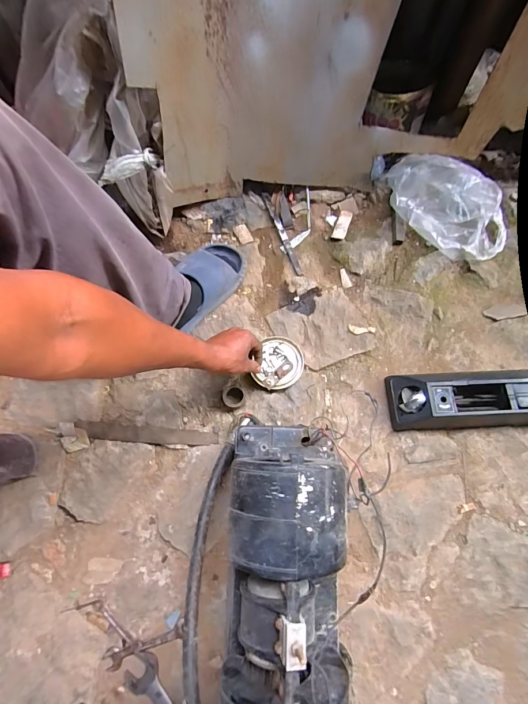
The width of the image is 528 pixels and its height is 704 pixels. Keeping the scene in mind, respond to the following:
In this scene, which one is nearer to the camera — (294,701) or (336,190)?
(294,701)

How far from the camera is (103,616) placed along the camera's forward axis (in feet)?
1.871

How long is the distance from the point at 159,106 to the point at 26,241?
0.427m

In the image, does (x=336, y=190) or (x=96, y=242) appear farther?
(x=336, y=190)

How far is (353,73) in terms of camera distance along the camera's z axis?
62.6cm

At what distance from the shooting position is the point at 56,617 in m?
0.564

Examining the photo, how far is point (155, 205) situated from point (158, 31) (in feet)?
0.910

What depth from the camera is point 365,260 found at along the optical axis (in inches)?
29.50

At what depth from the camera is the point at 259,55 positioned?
592 mm

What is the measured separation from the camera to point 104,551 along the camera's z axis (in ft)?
1.957

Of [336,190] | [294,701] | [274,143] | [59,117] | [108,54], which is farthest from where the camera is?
[336,190]

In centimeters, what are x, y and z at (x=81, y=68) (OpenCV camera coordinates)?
(-28.2, -43.9, 54.1)

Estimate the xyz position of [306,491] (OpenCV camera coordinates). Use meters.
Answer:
(0.042, 0.139, 0.350)

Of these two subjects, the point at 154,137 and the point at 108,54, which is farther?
the point at 154,137

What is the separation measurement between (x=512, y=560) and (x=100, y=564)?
694 millimetres

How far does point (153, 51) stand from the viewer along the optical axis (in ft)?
1.758

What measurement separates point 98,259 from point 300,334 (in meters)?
0.417

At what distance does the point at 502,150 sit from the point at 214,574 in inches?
45.87

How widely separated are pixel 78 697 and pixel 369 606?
467 mm

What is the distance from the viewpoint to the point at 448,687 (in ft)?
1.774

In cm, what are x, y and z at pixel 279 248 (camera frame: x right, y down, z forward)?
(3.5, -22.9, 77.4)

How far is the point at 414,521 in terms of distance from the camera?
0.604 metres

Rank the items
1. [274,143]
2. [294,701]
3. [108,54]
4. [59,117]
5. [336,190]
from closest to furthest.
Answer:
[294,701] → [108,54] → [59,117] → [274,143] → [336,190]
